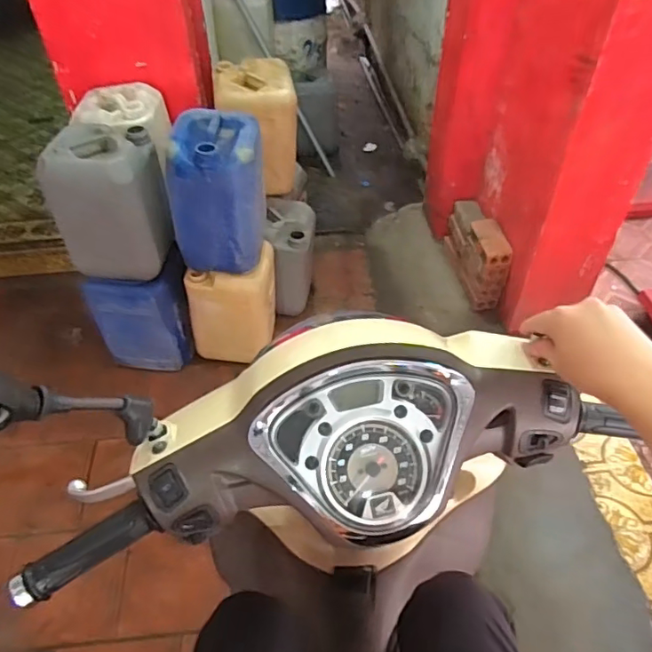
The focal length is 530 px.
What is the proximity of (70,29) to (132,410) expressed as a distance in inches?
65.73

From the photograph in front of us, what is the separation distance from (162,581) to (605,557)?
1136 millimetres

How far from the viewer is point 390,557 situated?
77.4cm

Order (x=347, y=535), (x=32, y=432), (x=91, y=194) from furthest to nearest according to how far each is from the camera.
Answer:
(x=32, y=432), (x=91, y=194), (x=347, y=535)

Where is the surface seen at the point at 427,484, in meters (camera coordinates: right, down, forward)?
(0.091, 0.144, 0.471)

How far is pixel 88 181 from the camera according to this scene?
4.659ft

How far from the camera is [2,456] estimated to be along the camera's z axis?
5.372 feet

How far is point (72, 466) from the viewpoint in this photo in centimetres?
181.9

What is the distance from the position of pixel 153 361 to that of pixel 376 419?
4.963ft

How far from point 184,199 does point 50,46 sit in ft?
2.447

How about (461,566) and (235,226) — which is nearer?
(461,566)

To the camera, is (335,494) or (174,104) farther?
(174,104)

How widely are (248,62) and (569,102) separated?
986 mm

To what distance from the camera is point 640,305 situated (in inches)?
82.31

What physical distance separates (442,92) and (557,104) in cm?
63.9

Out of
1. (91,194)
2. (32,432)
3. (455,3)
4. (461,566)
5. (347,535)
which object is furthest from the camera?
(455,3)

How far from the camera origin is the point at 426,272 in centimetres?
207.4

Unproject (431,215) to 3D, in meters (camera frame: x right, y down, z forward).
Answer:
(0.426, -0.442, 2.198)

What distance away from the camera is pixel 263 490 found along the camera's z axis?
18.49 inches

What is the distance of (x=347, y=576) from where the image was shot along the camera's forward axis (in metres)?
0.781

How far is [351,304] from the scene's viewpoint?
2084 millimetres

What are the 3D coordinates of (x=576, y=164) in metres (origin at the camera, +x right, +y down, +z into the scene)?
(0.702, -0.448, 1.530)
